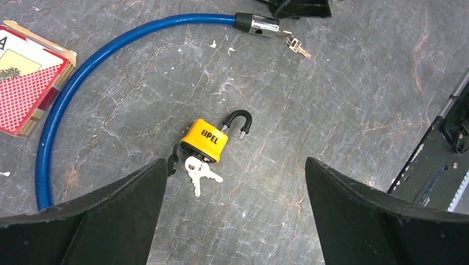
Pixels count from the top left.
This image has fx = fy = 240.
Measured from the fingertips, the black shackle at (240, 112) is 16.0cm away.
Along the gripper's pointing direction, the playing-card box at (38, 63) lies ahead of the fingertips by 12.5cm.
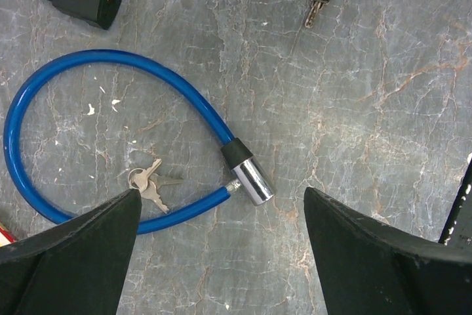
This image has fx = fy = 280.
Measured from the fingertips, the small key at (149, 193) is 13.7cm away.
